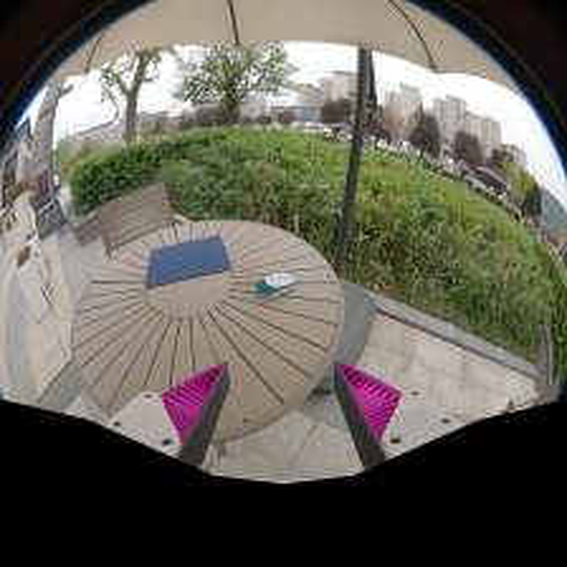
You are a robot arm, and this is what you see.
1. distance from camera to the dark blue mousepad at (188, 259)?
Estimated at 0.620 m.
2. distance from camera to the spot at (186, 211)?
Estimated at 2.442 m.
3. distance from camera to the spot at (365, 386)?
Estimated at 0.115 m.
4. distance from camera to the mouse at (277, 284)?
Estimated at 0.512 m.
5. distance from camera to the round slatted counter at (153, 342)?
Estimated at 0.389 m.
6. distance from camera to the spot at (375, 451)?
Estimated at 0.061 m.
7. How far does the spot at (178, 175) lie from the point of view of this shot?
Somewhere near 2.324 m.
8. Please tell me the depth of the spot at (120, 383) as seen from the camera.
Estimated at 0.301 m.
